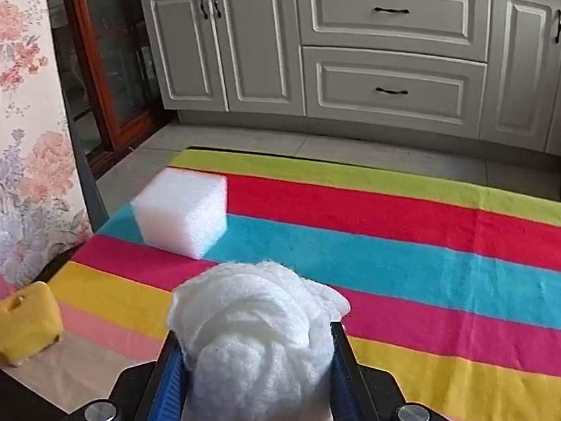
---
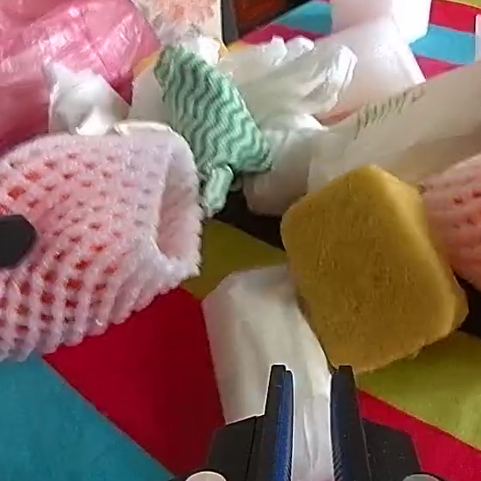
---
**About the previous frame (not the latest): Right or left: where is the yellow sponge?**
left

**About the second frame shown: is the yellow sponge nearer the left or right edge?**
right

